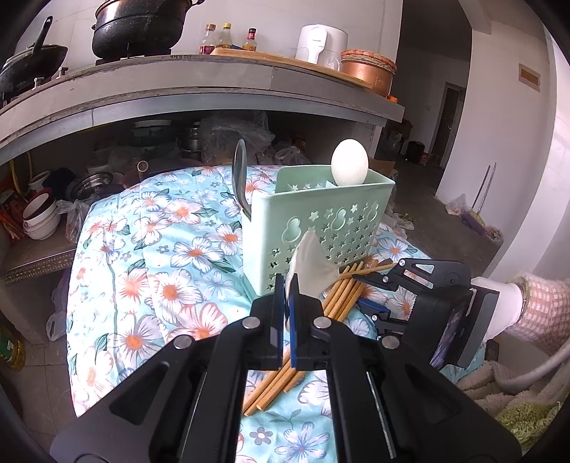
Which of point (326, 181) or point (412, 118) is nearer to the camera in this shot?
point (326, 181)

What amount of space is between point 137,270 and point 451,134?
543.0 cm

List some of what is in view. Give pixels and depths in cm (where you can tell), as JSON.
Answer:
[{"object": "flowery quilt", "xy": [153, 270], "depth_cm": 23.4}, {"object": "dark metal spoon", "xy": [239, 177], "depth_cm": 19.0}, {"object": "white spoon bowl", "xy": [349, 162], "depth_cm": 23.3}, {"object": "green basket", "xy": [320, 228]}, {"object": "pink checked sleeve", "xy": [541, 310]}, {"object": "white glove", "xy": [505, 303]}]

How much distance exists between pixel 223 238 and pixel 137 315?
17.2 centimetres

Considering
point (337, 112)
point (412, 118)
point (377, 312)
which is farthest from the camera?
point (412, 118)

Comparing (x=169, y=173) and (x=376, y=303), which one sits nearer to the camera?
(x=376, y=303)

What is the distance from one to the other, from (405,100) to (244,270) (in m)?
5.296

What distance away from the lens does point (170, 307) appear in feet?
0.664

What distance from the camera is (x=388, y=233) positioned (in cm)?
40.6

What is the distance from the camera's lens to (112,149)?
57.2 cm

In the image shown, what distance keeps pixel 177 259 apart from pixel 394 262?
1.139ft

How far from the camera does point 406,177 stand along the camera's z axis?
2760mm

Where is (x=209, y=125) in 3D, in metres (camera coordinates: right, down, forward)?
(-0.220, -0.291, 0.553)

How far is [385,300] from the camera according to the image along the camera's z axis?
0.905ft

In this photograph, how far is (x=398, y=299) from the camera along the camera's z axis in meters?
0.279

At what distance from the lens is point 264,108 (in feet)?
1.578

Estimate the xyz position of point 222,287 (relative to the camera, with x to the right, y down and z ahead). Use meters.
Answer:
(-0.076, 0.073, 0.248)

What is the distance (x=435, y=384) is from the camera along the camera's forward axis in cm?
4.1
